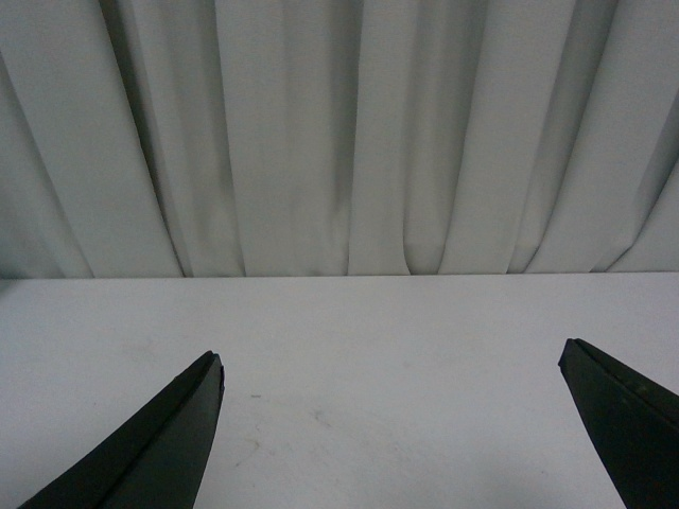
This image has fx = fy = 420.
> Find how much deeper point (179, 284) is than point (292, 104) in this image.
About 14.9 cm
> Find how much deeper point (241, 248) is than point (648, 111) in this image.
About 13.3 cm
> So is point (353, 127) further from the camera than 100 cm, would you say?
No
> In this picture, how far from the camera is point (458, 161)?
About 51.5 cm
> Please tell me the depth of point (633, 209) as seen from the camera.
About 54.5 cm
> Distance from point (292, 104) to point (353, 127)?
About 7.6 cm
